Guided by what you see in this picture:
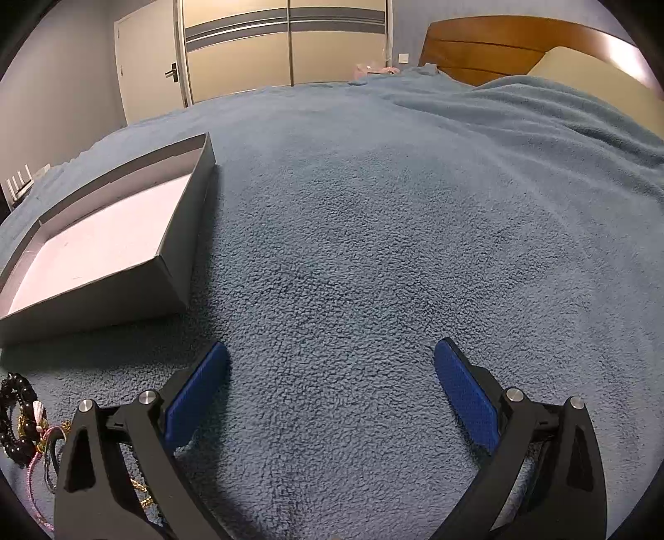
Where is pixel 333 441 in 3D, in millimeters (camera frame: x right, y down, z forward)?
(2, 57, 74)

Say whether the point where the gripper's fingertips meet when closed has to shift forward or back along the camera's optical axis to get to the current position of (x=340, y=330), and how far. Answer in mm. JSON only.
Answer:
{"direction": "back", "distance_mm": 25}

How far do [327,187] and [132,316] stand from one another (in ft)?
0.488

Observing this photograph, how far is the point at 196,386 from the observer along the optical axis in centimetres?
7.0

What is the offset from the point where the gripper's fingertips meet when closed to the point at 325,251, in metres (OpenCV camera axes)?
(-0.002, -0.048, 0.004)

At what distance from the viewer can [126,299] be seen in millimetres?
90

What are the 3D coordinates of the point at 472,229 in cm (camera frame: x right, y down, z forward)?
(9.3, -2.8, 14.3)

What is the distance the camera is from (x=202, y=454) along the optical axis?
6.6cm

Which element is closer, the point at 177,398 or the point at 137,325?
the point at 177,398

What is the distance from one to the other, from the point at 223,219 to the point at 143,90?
3211mm

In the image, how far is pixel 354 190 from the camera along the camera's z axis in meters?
0.171

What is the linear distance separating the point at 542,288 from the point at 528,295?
0.052ft

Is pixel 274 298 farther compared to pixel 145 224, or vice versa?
pixel 145 224

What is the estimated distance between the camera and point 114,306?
9.1 cm

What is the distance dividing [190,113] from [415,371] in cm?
103.4

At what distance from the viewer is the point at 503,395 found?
2.17 inches

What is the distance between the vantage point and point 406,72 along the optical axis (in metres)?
0.974

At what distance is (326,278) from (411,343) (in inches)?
1.96

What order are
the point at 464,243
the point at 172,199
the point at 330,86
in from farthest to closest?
the point at 330,86
the point at 172,199
the point at 464,243

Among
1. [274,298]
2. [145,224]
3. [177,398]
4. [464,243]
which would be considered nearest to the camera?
[177,398]

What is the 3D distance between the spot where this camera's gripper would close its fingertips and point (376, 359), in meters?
0.039

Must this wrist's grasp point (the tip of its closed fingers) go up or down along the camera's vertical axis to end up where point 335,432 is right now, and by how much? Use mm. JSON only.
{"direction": "down", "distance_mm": 18}

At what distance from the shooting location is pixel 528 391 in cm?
7.6

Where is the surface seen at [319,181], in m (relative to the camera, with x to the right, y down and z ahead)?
(-0.006, -0.068, 0.181)

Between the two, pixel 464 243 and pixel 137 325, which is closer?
pixel 137 325

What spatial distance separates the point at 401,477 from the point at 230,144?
34.0 cm

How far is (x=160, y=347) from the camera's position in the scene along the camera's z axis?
0.319 ft
